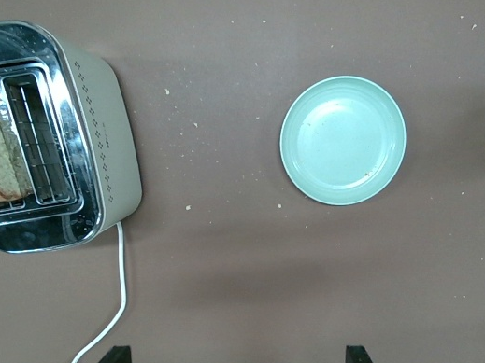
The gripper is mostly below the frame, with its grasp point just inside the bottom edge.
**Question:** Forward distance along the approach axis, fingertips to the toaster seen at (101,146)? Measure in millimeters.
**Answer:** I'd say 278 mm.

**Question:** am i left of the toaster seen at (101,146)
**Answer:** no

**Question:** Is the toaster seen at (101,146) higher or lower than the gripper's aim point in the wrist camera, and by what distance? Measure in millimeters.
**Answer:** 122 mm up.

